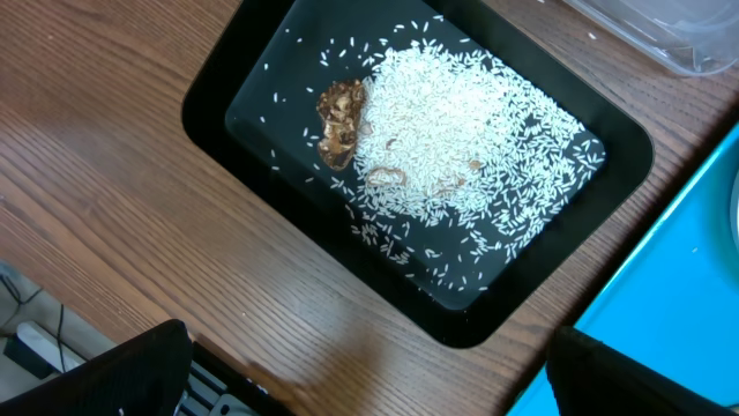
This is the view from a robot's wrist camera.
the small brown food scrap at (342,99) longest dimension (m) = 0.060
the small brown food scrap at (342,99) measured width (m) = 0.026
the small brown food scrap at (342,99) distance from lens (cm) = 25.4
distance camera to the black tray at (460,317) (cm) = 28.9
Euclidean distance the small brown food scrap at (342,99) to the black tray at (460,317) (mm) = 184
